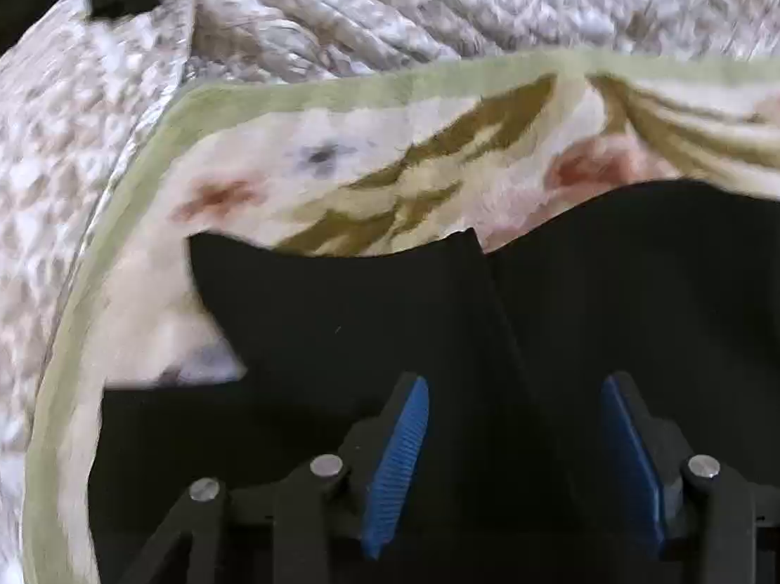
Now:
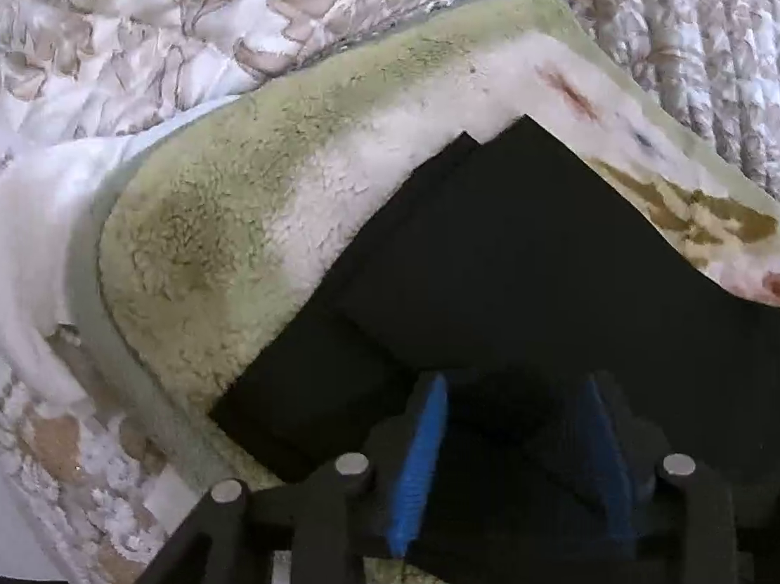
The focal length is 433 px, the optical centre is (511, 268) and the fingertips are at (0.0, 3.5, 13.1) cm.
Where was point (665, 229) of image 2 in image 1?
[365, 248]
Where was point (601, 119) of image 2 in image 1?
[259, 189]
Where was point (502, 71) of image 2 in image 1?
[133, 268]
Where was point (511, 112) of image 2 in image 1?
[149, 308]
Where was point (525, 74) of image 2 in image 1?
[157, 241]
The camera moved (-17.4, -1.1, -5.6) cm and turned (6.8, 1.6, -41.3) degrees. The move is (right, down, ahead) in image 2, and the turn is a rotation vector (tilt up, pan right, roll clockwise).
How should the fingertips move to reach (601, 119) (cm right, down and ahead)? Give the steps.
Same point in image 1: (259, 189)
Lens distortion: too large to triangulate
Estimated depth: about 30.5 cm
Right of the camera: about 6.7 cm
Down from the camera: about -11.2 cm
Offset = (right, down, depth) - fingertips = (6.7, -11.2, 30.5) - (0.0, 3.5, 13.1) = (6.7, -14.7, 17.4) cm
If I closed now, would that point be between the fingertips? no
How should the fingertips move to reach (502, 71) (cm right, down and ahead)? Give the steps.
Same point in image 1: (133, 268)
Lens distortion: too large to triangulate
Estimated depth: about 24.1 cm
Right of the camera: about -0.5 cm
Down from the camera: about -11.9 cm
Offset = (right, down, depth) - fingertips = (-0.5, -11.9, 24.1) - (0.0, 3.5, 13.1) = (-0.5, -15.4, 11.0) cm
If I closed now, would that point be between the fingertips? no
